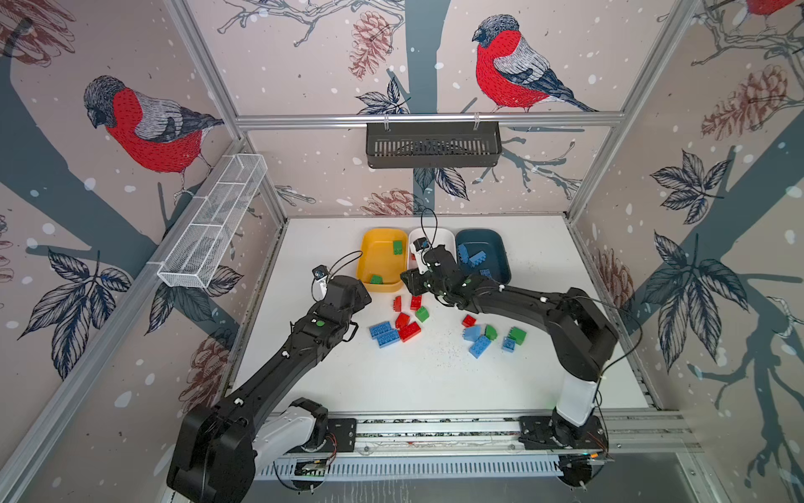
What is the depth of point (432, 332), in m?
0.919
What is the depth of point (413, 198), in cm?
121.9
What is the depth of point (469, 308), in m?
0.669
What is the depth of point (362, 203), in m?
1.234
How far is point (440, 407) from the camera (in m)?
0.795
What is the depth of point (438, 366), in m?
0.858
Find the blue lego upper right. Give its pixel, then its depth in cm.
(464, 253), 107.2 cm
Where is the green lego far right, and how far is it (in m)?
(514, 332), 0.895 m
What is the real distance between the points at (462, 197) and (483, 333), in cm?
54.5
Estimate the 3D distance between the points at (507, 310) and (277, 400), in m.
0.428
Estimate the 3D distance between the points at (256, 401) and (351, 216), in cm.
89.7
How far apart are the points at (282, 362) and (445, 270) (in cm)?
37.0
